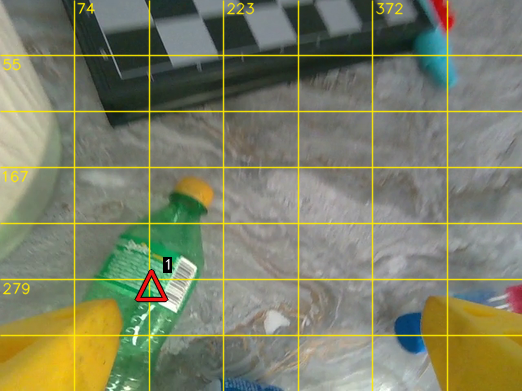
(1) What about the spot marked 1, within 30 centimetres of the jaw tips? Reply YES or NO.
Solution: YES
